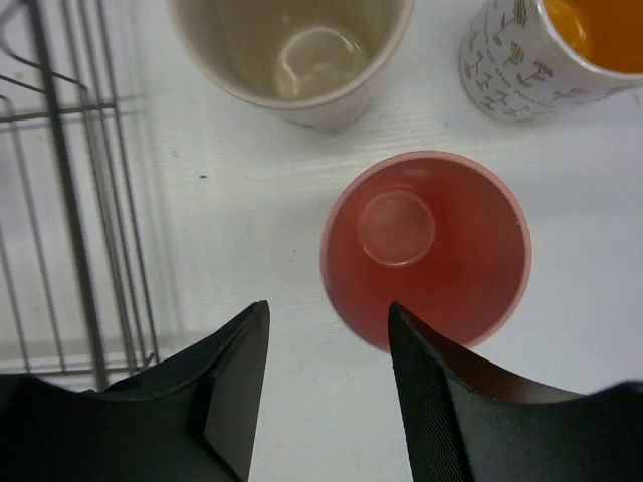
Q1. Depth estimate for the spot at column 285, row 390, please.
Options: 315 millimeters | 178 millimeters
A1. 315 millimeters

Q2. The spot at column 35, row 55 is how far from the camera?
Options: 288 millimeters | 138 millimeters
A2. 288 millimeters

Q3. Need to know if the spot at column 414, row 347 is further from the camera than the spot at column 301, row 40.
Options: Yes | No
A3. No

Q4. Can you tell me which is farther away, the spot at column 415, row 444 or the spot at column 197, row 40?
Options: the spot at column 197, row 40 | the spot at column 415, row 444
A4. the spot at column 197, row 40

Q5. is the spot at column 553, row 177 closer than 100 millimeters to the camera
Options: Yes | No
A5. No

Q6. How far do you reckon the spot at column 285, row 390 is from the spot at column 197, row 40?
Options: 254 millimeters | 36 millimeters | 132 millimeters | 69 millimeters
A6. 254 millimeters

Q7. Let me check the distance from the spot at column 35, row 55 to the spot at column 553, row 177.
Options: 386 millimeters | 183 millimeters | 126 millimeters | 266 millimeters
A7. 386 millimeters

